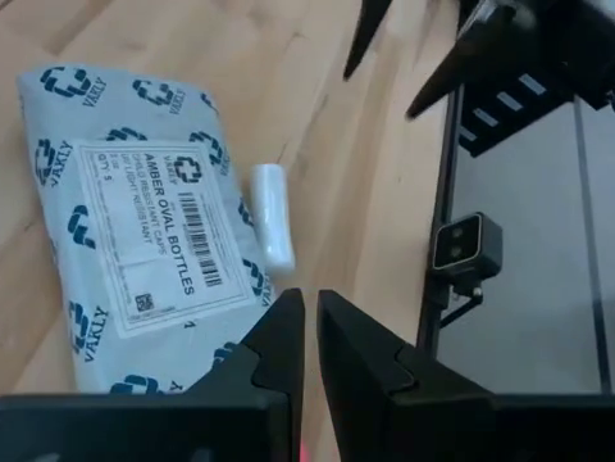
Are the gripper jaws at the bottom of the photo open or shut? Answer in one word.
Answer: Open
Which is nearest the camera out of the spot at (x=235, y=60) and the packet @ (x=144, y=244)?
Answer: packet @ (x=144, y=244)
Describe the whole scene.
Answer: A pale plastic package with dark blue logos and a white label lies on a light wooden tabletop, next to a small white cylindrical object. Dark gripper fingers reach in from the bottom, and another dark, pointed gripper is at the top right. Past the table edge there is a small black device and a grey surface.
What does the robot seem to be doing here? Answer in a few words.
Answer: Handling items on a table
